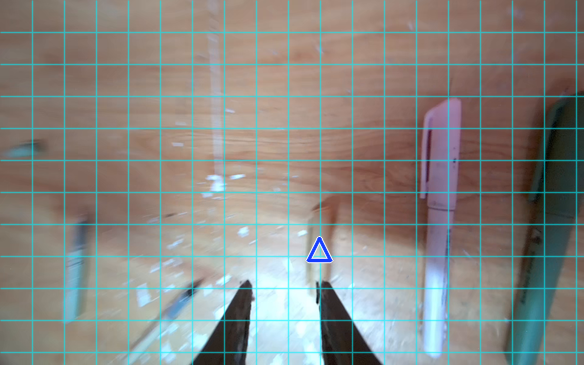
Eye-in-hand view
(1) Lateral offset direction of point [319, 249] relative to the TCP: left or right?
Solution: Point [319, 249]? right.
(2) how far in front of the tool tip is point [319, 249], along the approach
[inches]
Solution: 1.9 in.
